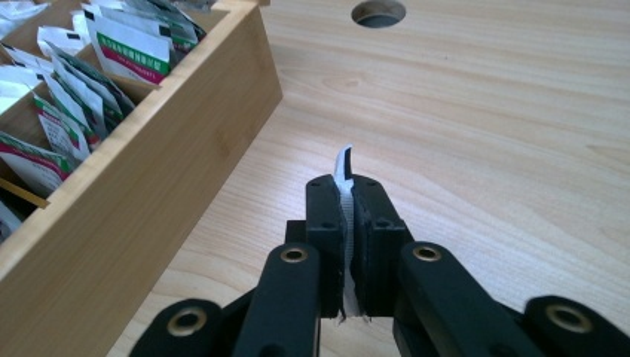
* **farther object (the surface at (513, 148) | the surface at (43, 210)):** the surface at (513, 148)
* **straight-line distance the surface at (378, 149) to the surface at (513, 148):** 8 centimeters
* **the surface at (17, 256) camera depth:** 12 centimeters
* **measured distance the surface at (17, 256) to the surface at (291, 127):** 17 centimeters
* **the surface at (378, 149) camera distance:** 22 centimeters
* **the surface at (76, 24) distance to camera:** 23 centimeters
